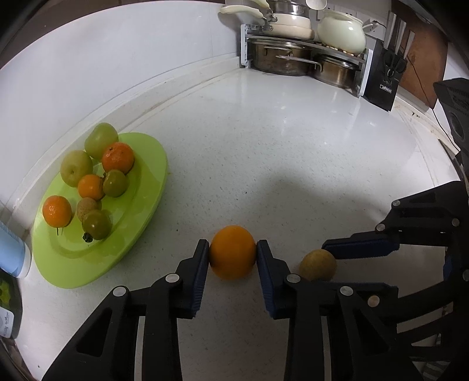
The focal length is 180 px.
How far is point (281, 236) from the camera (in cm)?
14.4
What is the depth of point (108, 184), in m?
0.152
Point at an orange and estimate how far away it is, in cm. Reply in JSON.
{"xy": [232, 254], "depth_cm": 10.7}
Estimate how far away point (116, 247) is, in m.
0.123
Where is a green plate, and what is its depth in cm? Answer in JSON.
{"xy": [129, 214], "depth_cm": 14.7}
